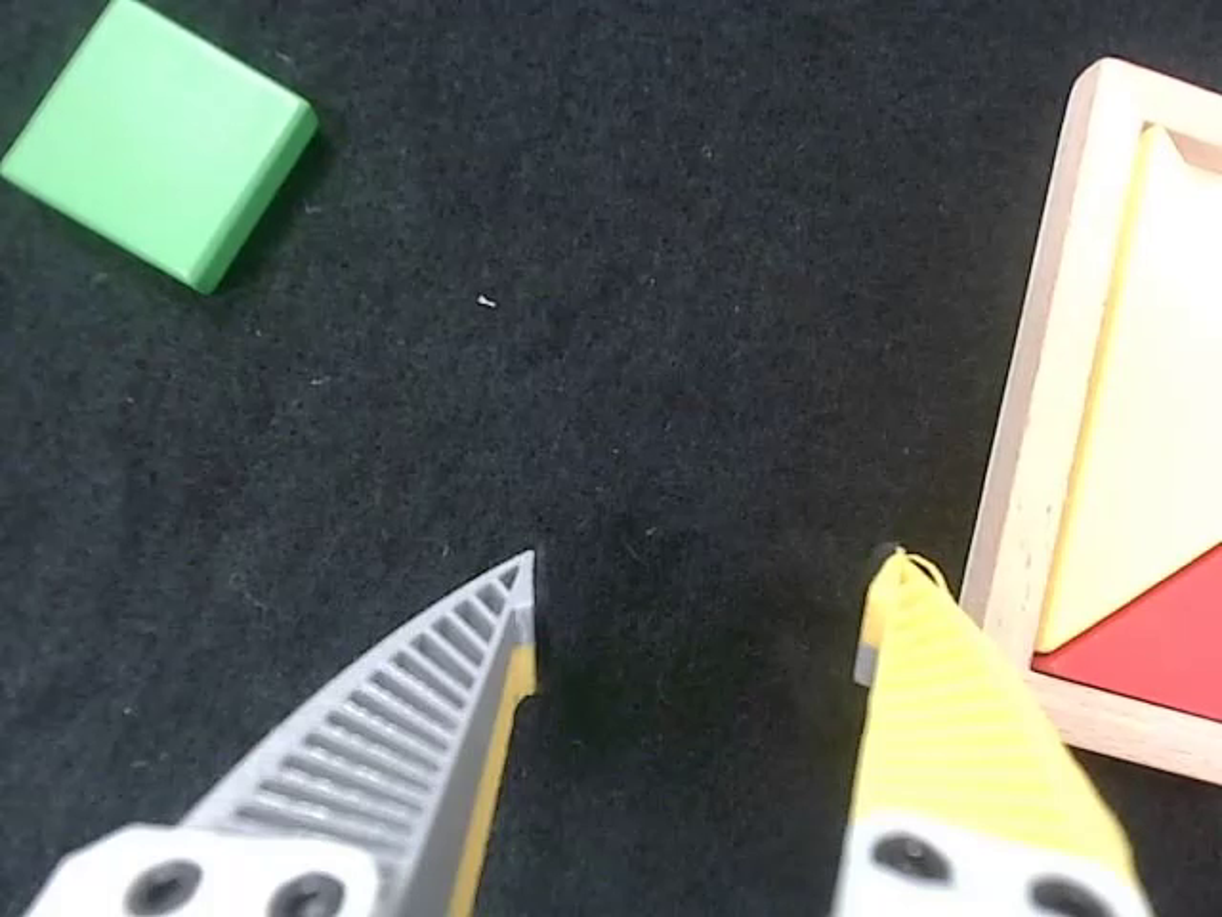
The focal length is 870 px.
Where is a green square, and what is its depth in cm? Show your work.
Pixel: (161, 136)
Opposite edges: (56, 80), (269, 208)
Apparent span = sqrt((269 - 56)^2 + (208 - 80)^2) = 249 px
Real span: about 3.9 cm
Distance from the camera = focal length * real span / apparent span = 870 * 3.9 / 249 = 13.6 cm
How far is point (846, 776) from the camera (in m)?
0.148
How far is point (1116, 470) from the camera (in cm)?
15.3
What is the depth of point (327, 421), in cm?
14.6
